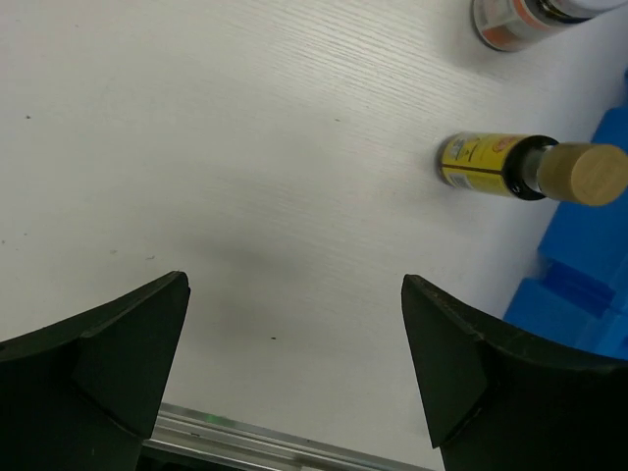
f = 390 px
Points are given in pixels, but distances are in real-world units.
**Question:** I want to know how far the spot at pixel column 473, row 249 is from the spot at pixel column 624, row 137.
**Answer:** 134 millimeters

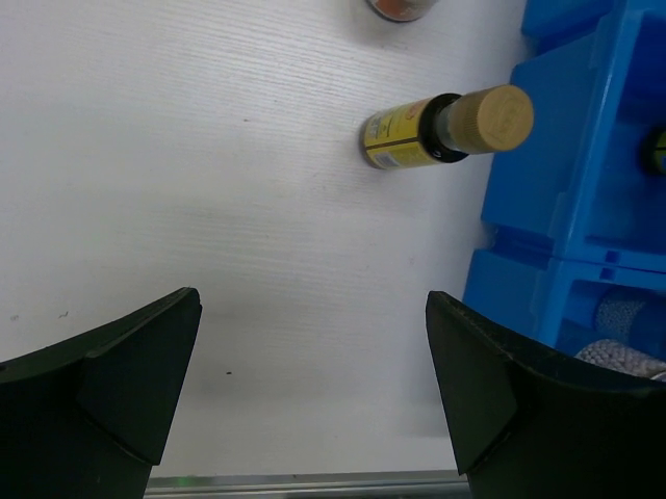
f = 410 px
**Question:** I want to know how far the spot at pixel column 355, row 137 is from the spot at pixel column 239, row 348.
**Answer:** 191 millimeters

